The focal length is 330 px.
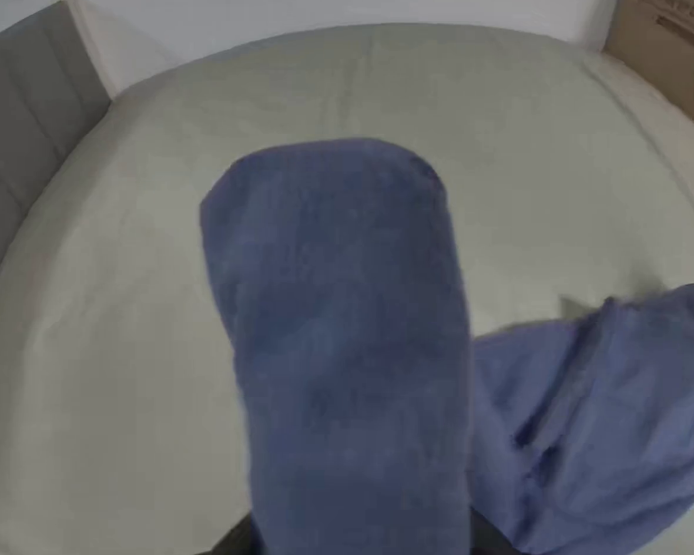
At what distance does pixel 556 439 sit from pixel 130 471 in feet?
0.915

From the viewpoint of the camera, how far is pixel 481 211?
0.909 feet

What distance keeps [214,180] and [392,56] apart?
1.371 feet

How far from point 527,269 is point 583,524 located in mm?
187

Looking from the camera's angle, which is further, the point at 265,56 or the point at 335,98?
the point at 265,56

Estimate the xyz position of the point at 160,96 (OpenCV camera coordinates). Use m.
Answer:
(-0.391, -0.393, 0.578)

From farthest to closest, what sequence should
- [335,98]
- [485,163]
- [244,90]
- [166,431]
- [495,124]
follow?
[244,90] → [335,98] → [495,124] → [485,163] → [166,431]

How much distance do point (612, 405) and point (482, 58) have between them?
63.0 cm

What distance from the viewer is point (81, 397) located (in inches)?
8.26

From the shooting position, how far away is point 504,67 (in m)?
0.496

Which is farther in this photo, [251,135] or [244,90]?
[244,90]

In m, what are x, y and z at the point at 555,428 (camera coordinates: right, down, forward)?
(0.119, 0.083, 0.151)

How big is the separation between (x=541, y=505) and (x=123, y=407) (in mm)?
286

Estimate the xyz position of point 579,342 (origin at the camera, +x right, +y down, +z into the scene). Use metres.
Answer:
(0.152, 0.038, 0.181)

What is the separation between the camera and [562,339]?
0.182 metres

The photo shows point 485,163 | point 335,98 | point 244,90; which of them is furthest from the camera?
point 244,90

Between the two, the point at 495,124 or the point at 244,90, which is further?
the point at 244,90

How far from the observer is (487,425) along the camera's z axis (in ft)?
0.495

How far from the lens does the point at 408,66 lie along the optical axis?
49.4cm

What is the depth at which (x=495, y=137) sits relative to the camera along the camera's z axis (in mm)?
348

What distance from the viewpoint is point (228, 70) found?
23.23 inches

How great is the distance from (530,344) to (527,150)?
260mm

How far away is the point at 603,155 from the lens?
33.2cm
